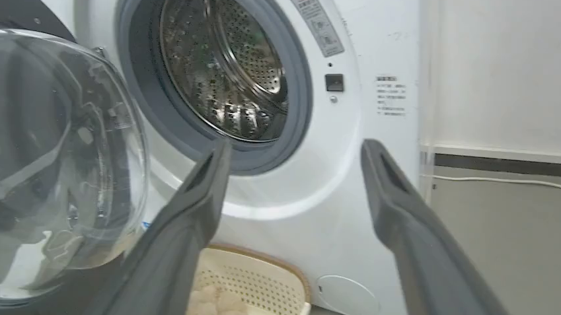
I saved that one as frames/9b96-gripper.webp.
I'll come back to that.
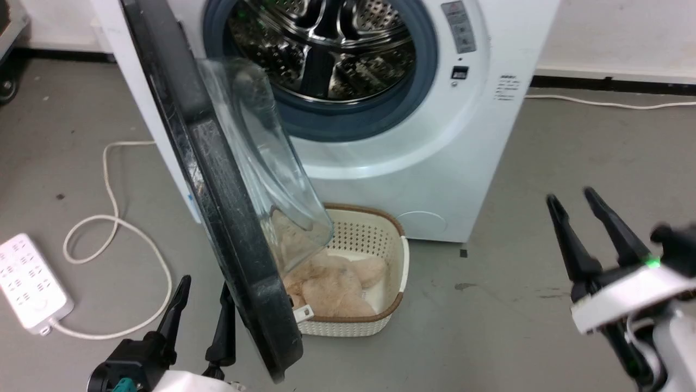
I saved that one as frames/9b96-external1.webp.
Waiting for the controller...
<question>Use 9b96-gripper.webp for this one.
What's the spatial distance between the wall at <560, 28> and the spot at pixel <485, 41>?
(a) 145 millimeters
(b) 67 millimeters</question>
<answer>(a) 145 millimeters</answer>
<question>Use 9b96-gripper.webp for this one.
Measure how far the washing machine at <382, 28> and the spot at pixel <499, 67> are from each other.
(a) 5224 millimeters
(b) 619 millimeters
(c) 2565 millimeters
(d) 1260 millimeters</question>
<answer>(b) 619 millimeters</answer>
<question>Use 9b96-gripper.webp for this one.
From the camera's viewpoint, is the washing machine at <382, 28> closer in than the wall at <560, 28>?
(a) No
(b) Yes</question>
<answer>(b) Yes</answer>
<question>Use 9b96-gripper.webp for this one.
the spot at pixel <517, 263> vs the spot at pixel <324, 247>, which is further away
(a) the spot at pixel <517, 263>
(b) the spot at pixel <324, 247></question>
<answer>(a) the spot at pixel <517, 263></answer>
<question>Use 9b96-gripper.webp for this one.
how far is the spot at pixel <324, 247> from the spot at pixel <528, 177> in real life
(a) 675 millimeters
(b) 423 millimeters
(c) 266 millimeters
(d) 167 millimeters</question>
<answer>(a) 675 millimeters</answer>
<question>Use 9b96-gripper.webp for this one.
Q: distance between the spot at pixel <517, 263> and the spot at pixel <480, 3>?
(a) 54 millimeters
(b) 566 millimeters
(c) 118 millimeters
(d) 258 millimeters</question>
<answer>(b) 566 millimeters</answer>
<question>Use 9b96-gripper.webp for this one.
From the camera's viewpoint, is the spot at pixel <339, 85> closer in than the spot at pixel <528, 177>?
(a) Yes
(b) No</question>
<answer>(a) Yes</answer>
